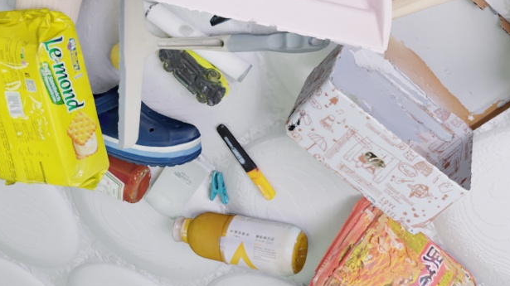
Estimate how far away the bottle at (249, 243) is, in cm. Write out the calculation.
Opposite edges: (173, 227), (307, 255)
Actual span ≈ 18.8 cm
Span in the image = √((307 − 173)² + (255 − 227)²) = 137 px
Focal length ≈ 760 px
Distance from the camera = focal length × actual span ÷ span in the image = 760 × 18.8 ÷ 137 = 104.3 cm
